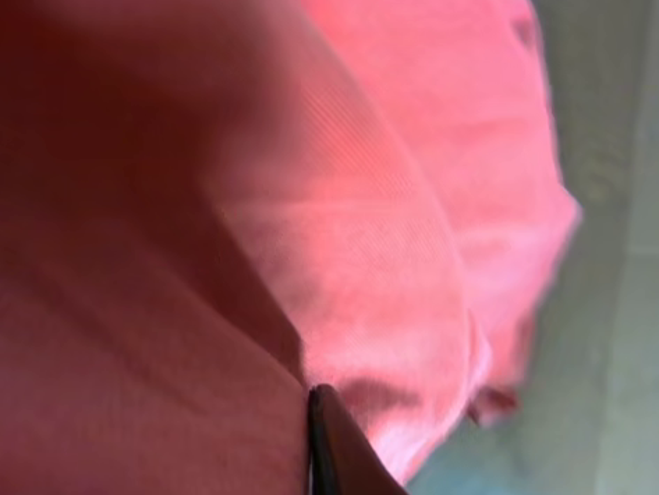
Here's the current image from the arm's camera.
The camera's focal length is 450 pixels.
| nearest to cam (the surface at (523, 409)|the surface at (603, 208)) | The surface at (523, 409). |
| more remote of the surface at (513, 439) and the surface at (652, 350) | The surface at (652, 350). |
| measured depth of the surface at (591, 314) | 19 in. |
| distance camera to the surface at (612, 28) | 17 in. |
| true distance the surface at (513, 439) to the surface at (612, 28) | 15 in. |
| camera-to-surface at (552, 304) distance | 14 in. |
